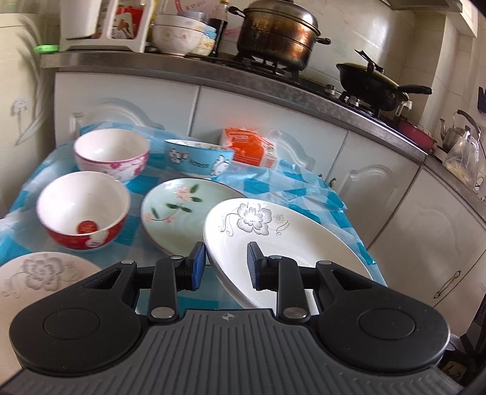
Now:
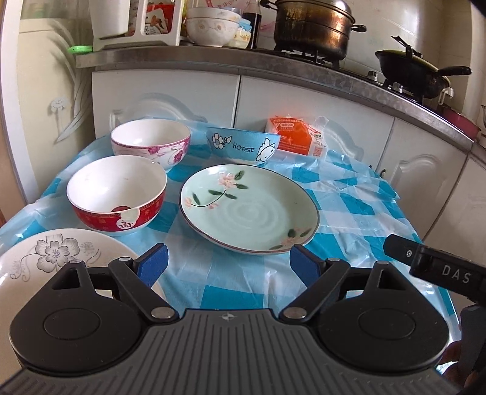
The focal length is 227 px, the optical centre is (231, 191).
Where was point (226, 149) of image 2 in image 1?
[183, 165]
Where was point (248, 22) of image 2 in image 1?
[213, 29]
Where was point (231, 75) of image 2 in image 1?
[190, 85]
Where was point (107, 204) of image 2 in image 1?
[74, 220]
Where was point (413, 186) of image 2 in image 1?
[363, 193]
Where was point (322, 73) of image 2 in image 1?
[279, 88]
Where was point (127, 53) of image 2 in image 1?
[91, 57]
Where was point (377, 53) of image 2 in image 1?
[338, 65]
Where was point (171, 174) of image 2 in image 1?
[131, 186]
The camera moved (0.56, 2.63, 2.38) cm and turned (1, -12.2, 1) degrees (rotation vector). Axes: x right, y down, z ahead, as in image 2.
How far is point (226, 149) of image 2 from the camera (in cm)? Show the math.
Same point in image 1: (183, 165)
Lens distortion: small
With the camera's turn undone = (183, 165) rotated by (-1, 12.2, -1) degrees = (232, 170)
Disparity in y = 170 - 149 = 21 px
Pixels from centre = 170 - 191 = -21 px
Depth = (focal length * move down - pixels from centre * move ahead) / disparity = (227 * 2.63 - (-21) * 2.38) / 21 = (597.01 - (-49.98)) / 21 = 646.99 / 21 = 30.8 cm
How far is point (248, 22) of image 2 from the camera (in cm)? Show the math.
Same point in image 1: (213, 29)
Lens distortion: too large to triangulate
Depth by eye: about 50.4 cm
